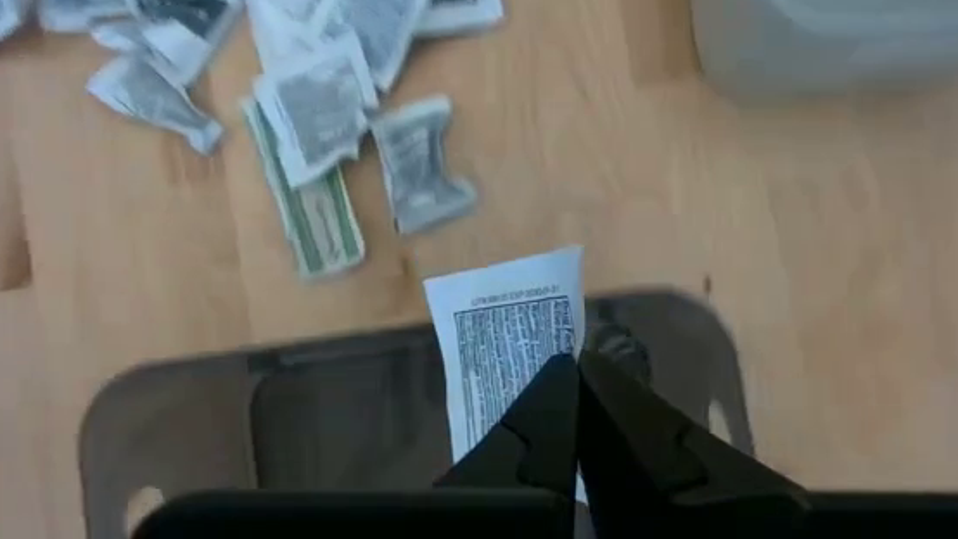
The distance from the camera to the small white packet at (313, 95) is 0.243m.
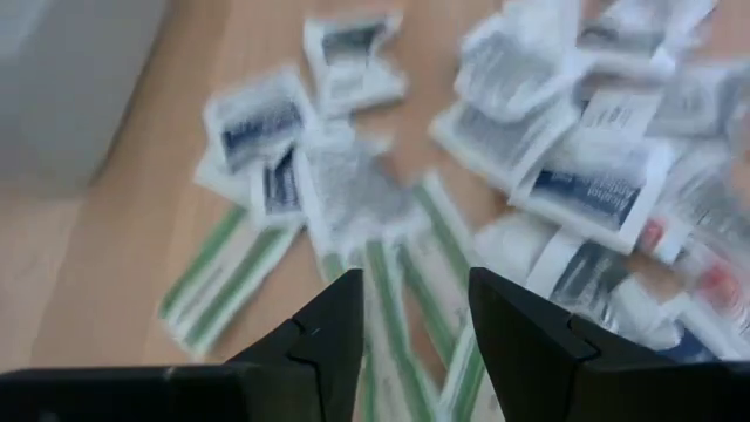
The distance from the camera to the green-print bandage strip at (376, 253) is 0.152m.
